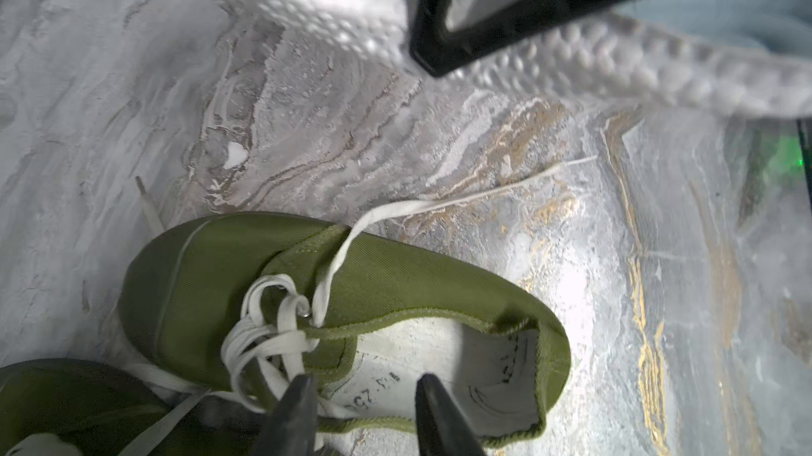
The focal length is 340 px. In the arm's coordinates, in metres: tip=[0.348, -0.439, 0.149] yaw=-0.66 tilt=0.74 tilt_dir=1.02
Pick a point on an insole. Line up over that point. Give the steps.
Insole: at (387, 376)
Going straight down, the gripper lands at: (389, 344)
Offset right in the picture ≈ -0.001 m
Offset up in the picture ≈ -0.016 m
Picture right, in the arm's axes = (cos(yaw), sin(yaw)) = (cos(-0.66), sin(-0.66)) = (0.790, -0.613)
Picture up, in the arm's axes = (-sin(yaw), cos(yaw)) = (0.613, 0.790)
Move = offset right * picture right + offset up * picture up = -0.001 * (0.790, -0.613) + (-0.016) * (0.613, 0.790) = (-0.011, -0.012) m
Goal = tip + move = (0.348, -0.439) + (-0.011, -0.012) = (0.337, -0.451) m
Distance to move = sqrt((-0.011)^2 + (-0.012)^2) = 0.016 m
Lined up before moving (within 0.02 m)? 0.016 < 0.02, so yes
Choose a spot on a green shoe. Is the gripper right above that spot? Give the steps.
Green shoe: at (407, 313)
Going straight down, the gripper lands at: (389, 344)
Offset right in the picture ≈ 0.012 m
Offset up in the picture ≈ 0.019 m
Picture right, in the arm's axes = (cos(yaw), sin(yaw)) = (cos(-0.66), sin(-0.66)) = (0.790, -0.613)
Picture up, in the arm's axes = (-sin(yaw), cos(yaw)) = (0.613, 0.790)
Move = offset right * picture right + offset up * picture up = 0.012 * (0.790, -0.613) + 0.019 * (0.613, 0.790) = (0.021, 0.008) m
Goal = tip + move = (0.348, -0.439) + (0.021, 0.008) = (0.369, -0.431) m
Distance to move = sqrt(0.021^2 + 0.008^2) = 0.022 m
Lined up (within 0.02 m)? 0.022 >= 0.02, so no
